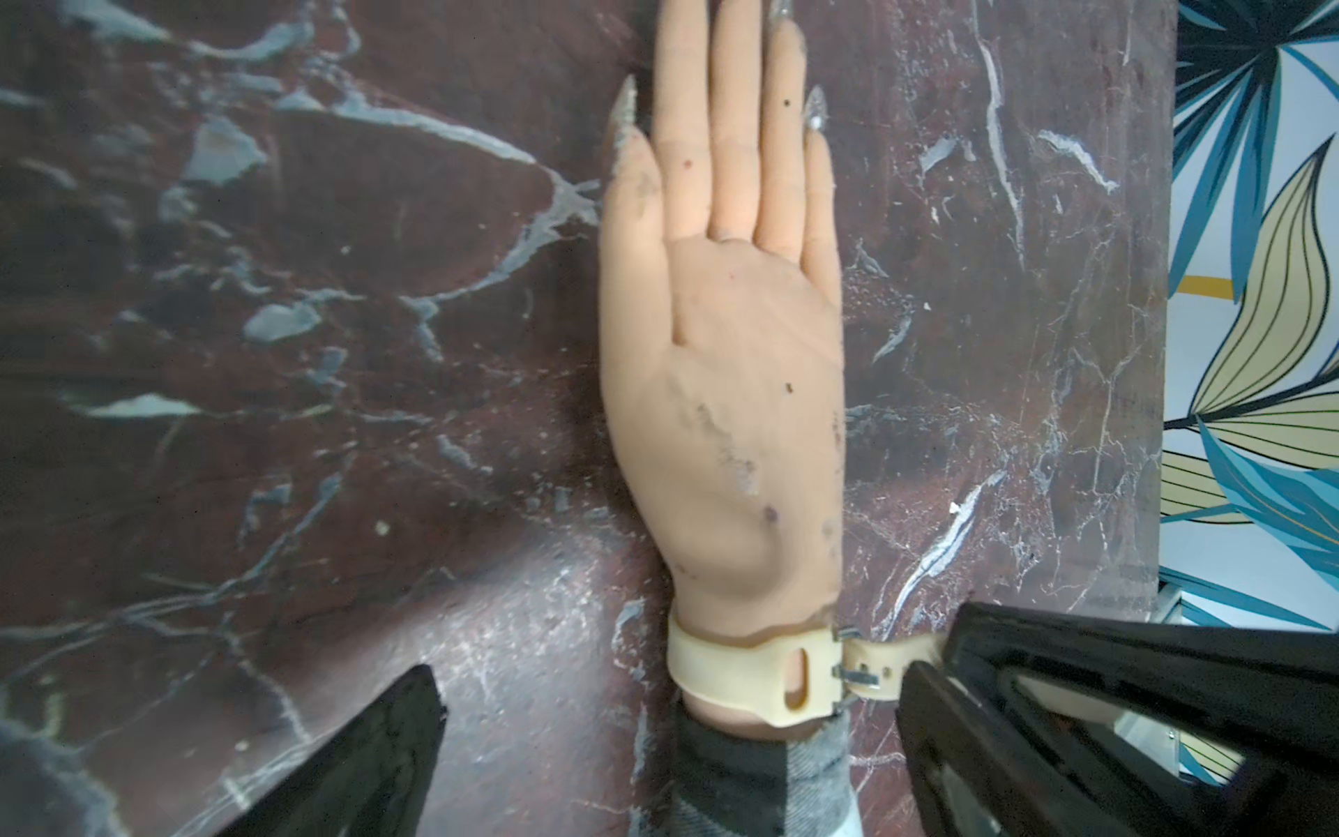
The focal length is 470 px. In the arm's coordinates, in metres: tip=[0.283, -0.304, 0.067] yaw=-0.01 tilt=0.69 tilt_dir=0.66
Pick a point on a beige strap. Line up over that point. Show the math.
Beige strap: pixel (732, 675)
Where the gripper would land: (570, 590)
Error right in the picture ≈ 0.026 m
Error up in the picture ≈ -0.013 m
Picture right, in the arm's axes = (cos(yaw), sin(yaw)) = (cos(-0.01), sin(-0.01)) = (1.000, -0.010)
Picture up, in the arm's axes = (-sin(yaw), cos(yaw)) = (0.010, 1.000)
Move = error right * picture right + error up * picture up = 0.026 * (1.000, -0.010) + (-0.013) * (0.010, 1.000) = (0.026, -0.013) m
New position = tip + move = (0.283, -0.304) + (0.026, -0.013) = (0.309, -0.317) m
Length of the move = sqrt(0.026^2 + (-0.013)^2) = 0.029 m
Lined up before moving (within 0.02 m)? 0.029 >= 0.02, so no
